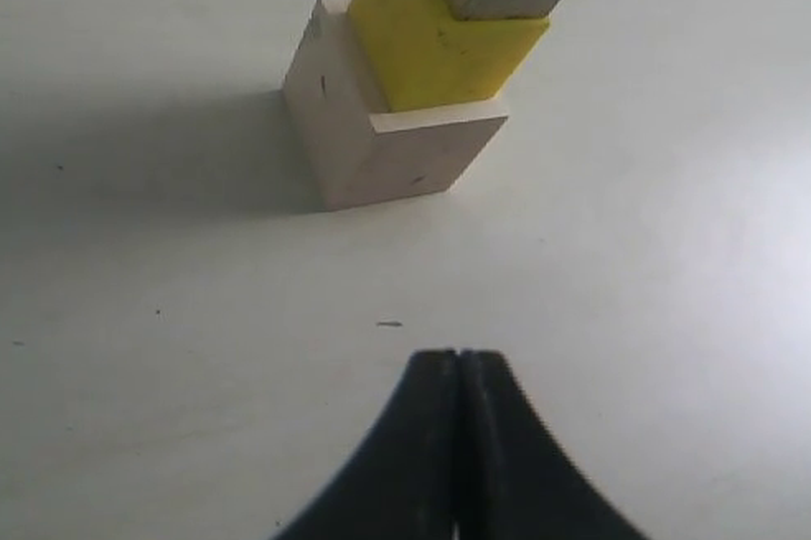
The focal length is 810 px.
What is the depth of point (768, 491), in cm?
46.0
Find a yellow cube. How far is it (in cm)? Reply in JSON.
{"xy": [432, 58], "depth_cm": 35.2}
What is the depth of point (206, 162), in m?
0.416
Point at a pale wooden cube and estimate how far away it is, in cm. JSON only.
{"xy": [373, 157], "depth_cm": 39.2}
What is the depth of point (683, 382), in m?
0.473
